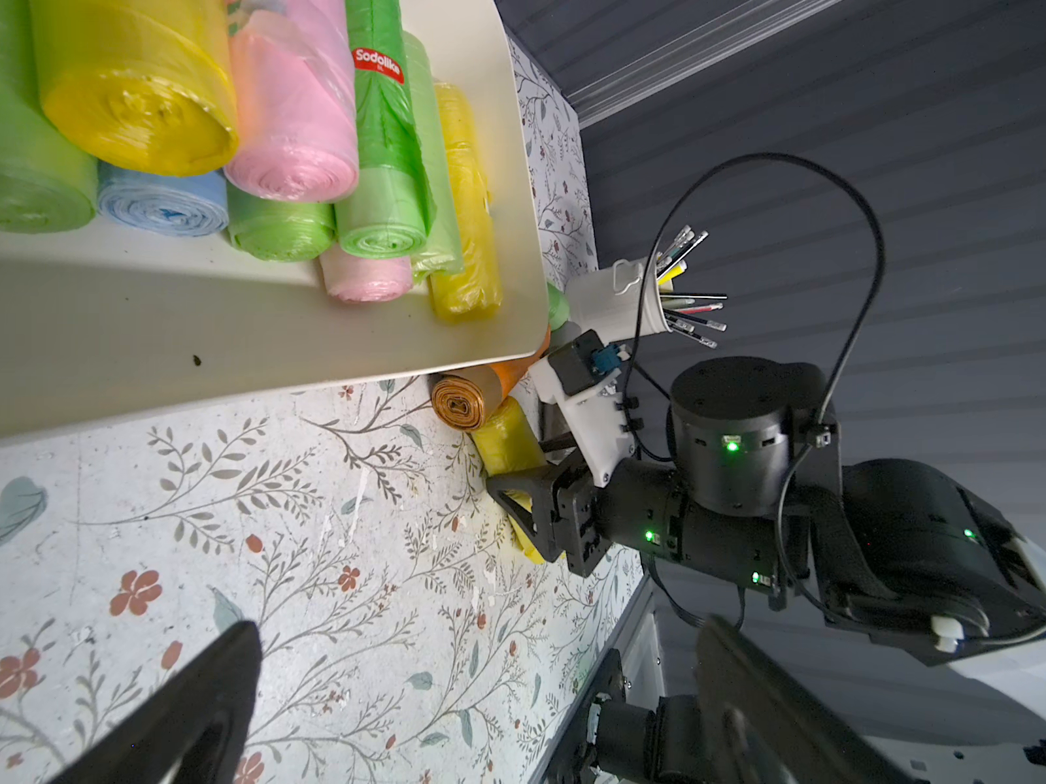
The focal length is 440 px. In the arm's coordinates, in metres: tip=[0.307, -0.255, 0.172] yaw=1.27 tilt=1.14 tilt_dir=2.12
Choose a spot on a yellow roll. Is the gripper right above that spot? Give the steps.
Yellow roll: at (133, 61)
Going straight down, the gripper lands at: (165, 588)
Offset right in the image: about -0.066 m
Offset up in the image: about 0.135 m
Image right, in the arm's axes = (cos(yaw), sin(yaw)) = (cos(1.27), sin(1.27)) = (0.296, 0.955)
Image up, in the arm's axes = (-sin(yaw), cos(yaw)) = (-0.955, 0.296)
Move = offset right * image right + offset up * image up = -0.066 * (0.296, 0.955) + 0.135 * (-0.955, 0.296) = (-0.148, -0.023) m
Goal = tip + move = (0.307, -0.255) + (-0.148, -0.023) = (0.159, -0.278) m
Length of the move = sqrt((-0.148)^2 + (-0.023)^2) = 0.150 m
Lined up (within 0.02 m)? 0.150 >= 0.02, so no
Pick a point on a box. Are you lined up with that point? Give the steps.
Box: at (11, 333)
Going straight down, the gripper lands at: (165, 588)
Offset right in the image: about -0.063 m
Offset up in the image: about 0.082 m
Image right, in the arm's axes = (cos(yaw), sin(yaw)) = (cos(1.27), sin(1.27)) = (0.296, 0.955)
Image up, in the arm's axes = (-sin(yaw), cos(yaw)) = (-0.955, 0.296)
Move = offset right * image right + offset up * image up = -0.063 * (0.296, 0.955) + 0.082 * (-0.955, 0.296) = (-0.097, -0.036) m
Goal = tip + move = (0.307, -0.255) + (-0.097, -0.036) = (0.210, -0.291) m
Length of the move = sqrt((-0.097)^2 + (-0.036)^2) = 0.103 m
Lined up (within 0.02 m)? 0.103 >= 0.02, so no
